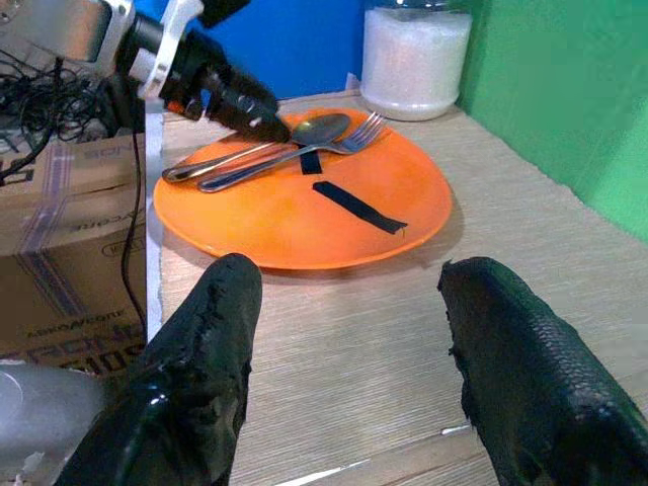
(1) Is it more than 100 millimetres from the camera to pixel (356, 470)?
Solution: yep
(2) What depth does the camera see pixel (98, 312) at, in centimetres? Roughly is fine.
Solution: 74
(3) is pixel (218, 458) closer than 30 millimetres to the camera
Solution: nope
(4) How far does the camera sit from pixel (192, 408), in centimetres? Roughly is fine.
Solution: 6
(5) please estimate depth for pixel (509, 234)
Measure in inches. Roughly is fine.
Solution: 12
